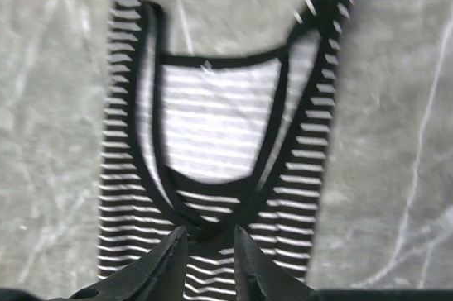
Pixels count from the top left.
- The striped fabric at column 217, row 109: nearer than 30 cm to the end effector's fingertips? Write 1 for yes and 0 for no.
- 1
